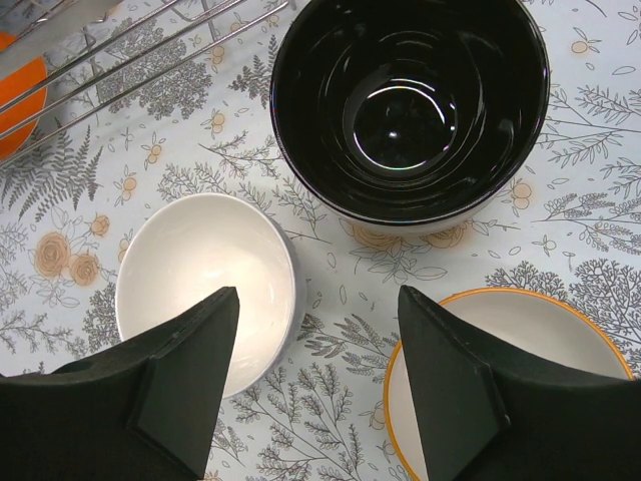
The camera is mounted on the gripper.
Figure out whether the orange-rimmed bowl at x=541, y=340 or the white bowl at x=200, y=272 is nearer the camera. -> The orange-rimmed bowl
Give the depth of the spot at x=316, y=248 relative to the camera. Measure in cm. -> 27.4 cm
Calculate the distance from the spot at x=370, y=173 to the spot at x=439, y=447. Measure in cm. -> 13.4 cm
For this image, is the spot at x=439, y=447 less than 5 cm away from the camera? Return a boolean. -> False
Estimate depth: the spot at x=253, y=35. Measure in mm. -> 313 mm
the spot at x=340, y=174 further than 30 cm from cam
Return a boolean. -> False
